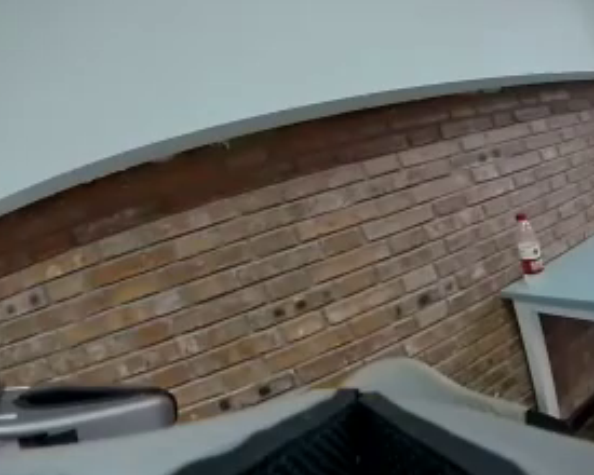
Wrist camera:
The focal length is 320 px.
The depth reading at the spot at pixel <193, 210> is 0.829 m.
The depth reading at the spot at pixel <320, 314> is 0.852 m.
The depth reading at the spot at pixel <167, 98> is 0.704 m.
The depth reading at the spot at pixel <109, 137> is 0.681 m.
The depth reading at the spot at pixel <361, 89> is 0.774 m.
